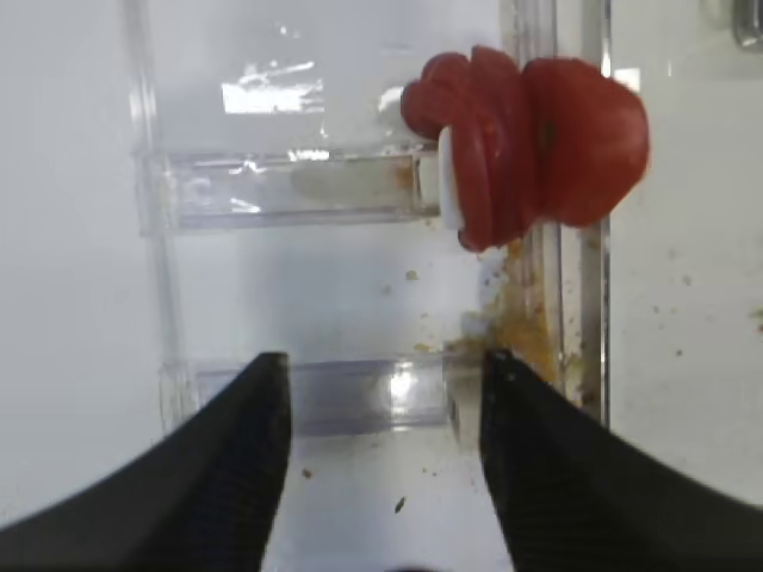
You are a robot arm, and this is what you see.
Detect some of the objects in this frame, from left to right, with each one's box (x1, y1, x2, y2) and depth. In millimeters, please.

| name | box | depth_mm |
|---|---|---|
| clear plastic tray | [124, 0, 579, 434] | 267 |
| red tomato piece | [401, 81, 458, 141] | 221 |
| red tomato piece | [421, 52, 470, 93] | 214 |
| red tomato piece | [452, 105, 494, 251] | 208 |
| red tomato piece | [469, 88, 516, 245] | 206 |
| red tomato piece | [471, 46, 541, 244] | 212 |
| red tomato piece | [522, 58, 650, 228] | 194 |

